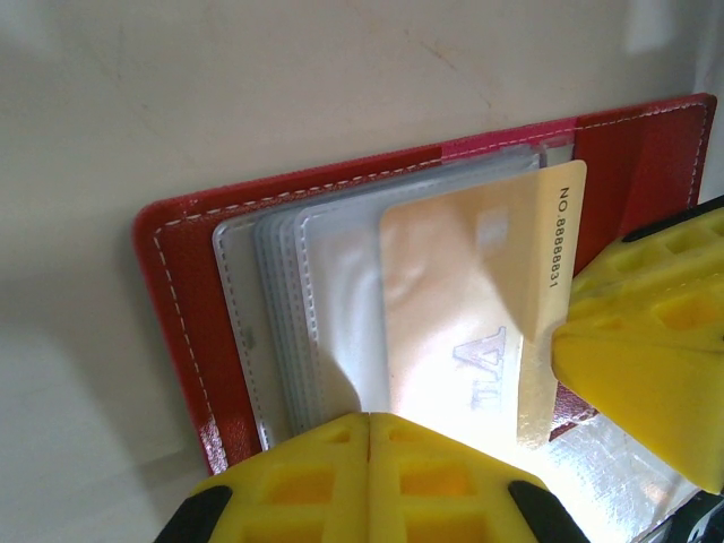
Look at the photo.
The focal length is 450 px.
* **TCP delta to the yellow-orange credit card near 465,317:** 0.02 meters right; 0.02 meters up; 0.01 meters forward
* **EE vertical move in image to aim at the card holder near 181,283:** up
* **the card holder near 181,283 sideways distance from gripper:** 0.03 meters left
